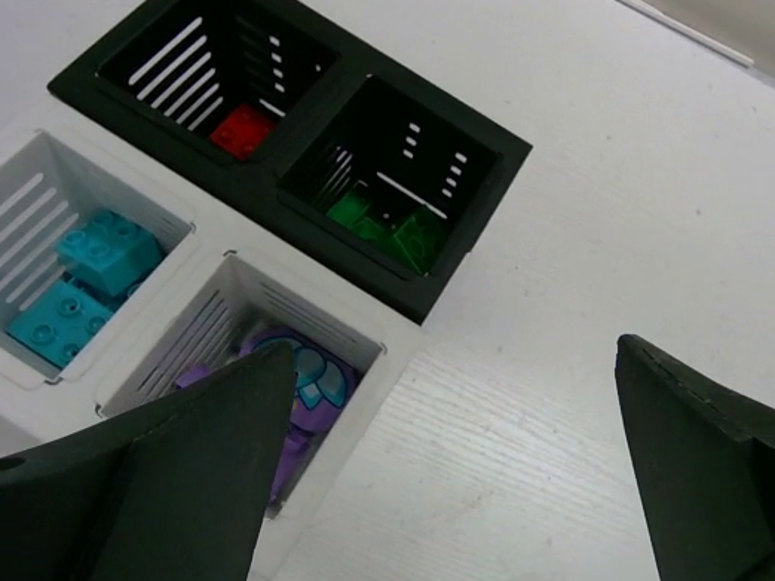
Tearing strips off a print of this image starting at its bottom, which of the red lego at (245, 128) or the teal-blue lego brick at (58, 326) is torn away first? the teal-blue lego brick
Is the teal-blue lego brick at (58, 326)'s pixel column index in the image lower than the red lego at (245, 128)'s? yes
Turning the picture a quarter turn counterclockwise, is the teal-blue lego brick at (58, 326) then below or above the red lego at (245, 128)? below
